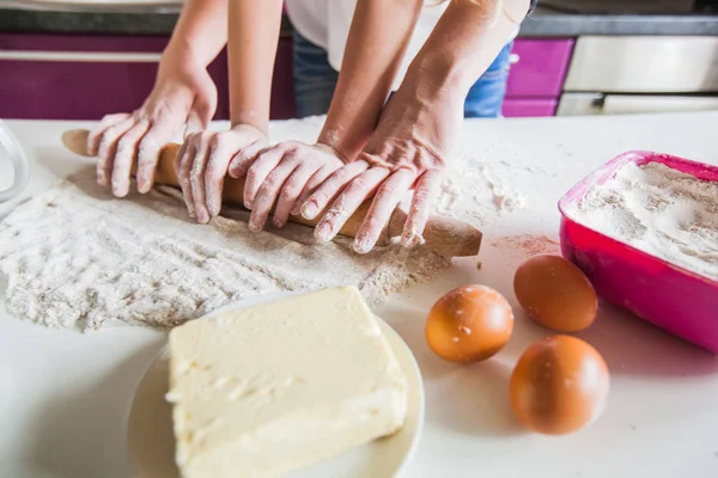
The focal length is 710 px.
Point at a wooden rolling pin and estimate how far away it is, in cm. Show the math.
Position in the image: (436, 226)
Edge pixels: (62, 140), (479, 247)
Size in pixels = sqrt((479 - 62)^2 + (247 - 140)^2) = 431 px
True size ≈ 39.0 cm
Depth = focal length * true size / size in pixels = 710 * 39.0 / 431 = 64.2 cm
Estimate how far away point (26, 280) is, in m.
0.628
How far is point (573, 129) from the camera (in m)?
0.897
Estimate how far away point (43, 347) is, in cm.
57.4
